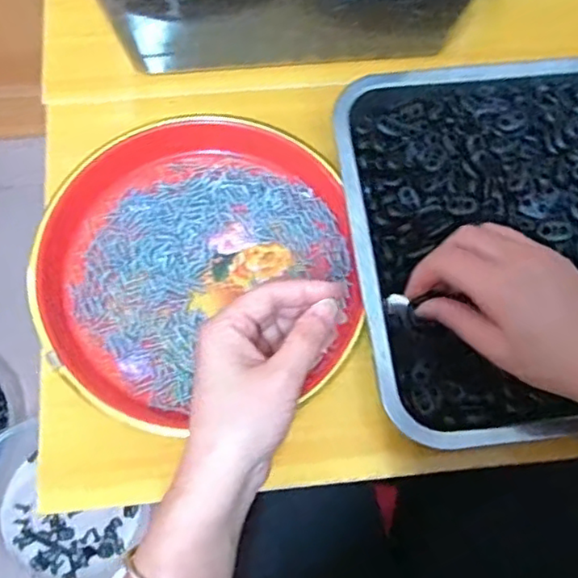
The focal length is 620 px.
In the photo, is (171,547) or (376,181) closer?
(171,547)

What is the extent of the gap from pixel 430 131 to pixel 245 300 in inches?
8.26

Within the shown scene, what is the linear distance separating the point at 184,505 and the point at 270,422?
0.057m

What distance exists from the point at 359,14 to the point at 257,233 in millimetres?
175

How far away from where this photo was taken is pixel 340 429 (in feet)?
1.354

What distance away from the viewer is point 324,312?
33.7 centimetres

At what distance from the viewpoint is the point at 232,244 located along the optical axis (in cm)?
44.0

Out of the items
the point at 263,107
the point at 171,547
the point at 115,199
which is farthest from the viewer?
the point at 263,107

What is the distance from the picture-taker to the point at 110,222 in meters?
0.439

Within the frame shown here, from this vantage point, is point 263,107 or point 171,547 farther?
point 263,107

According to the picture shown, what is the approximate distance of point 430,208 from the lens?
16.94 inches

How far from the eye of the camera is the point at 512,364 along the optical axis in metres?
0.346

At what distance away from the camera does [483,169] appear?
16.84 inches

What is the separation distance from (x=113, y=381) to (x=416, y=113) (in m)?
0.291

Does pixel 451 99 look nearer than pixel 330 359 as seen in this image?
No

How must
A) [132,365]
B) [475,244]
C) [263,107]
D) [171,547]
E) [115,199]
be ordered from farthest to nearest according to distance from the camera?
[263,107]
[115,199]
[132,365]
[475,244]
[171,547]

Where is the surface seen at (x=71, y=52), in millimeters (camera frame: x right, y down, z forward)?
(-176, -191, 499)

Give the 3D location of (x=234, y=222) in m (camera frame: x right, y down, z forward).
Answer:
(-0.039, -0.048, 0.443)

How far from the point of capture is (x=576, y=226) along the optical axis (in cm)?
40.3

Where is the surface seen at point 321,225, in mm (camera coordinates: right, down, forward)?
(24, -46, 444)

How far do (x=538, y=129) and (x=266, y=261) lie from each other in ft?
0.705

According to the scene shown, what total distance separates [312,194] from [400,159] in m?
0.068

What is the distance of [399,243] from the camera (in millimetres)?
422
